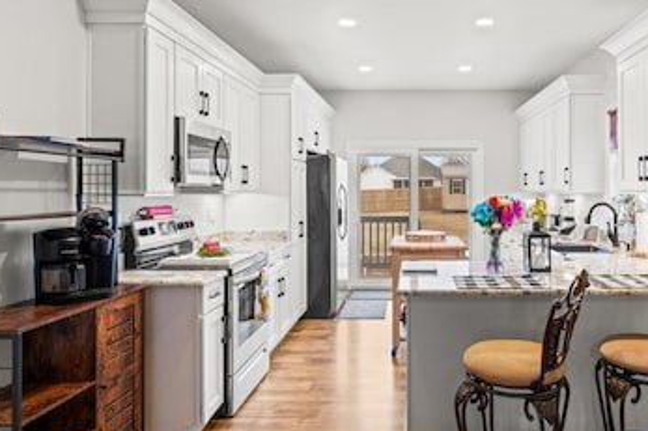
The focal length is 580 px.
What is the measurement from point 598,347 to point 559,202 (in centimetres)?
373

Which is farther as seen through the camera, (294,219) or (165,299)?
(294,219)

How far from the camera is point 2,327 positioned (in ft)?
7.64

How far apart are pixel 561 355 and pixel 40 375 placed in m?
2.30

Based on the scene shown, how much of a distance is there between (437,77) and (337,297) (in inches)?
110

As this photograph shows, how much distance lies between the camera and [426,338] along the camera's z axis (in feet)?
10.2

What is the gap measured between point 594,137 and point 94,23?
417 cm

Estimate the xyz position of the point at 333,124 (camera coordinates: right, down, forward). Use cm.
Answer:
(15, -120, 759)

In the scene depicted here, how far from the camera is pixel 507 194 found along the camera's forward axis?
290 inches

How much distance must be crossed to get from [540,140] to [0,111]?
201 inches

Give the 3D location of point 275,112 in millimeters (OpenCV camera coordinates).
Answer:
(-421, -960, 5473)

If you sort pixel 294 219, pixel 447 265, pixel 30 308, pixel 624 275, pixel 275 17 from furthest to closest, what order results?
pixel 294 219 → pixel 275 17 → pixel 447 265 → pixel 624 275 → pixel 30 308

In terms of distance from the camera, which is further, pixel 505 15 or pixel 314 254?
pixel 314 254

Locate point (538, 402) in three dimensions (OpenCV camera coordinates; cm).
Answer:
(90, 78, 235)

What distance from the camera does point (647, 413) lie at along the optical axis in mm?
2974

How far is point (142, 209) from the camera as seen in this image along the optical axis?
13.1 feet

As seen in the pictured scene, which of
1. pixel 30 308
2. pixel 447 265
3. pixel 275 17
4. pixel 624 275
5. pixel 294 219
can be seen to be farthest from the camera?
pixel 294 219

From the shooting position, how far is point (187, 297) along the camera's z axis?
10.8ft

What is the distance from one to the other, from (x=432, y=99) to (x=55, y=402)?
5.94 meters

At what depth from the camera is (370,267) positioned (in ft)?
25.8

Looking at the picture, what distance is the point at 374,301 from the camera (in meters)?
7.12

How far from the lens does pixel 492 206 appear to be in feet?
11.0

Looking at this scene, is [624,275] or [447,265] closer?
[624,275]
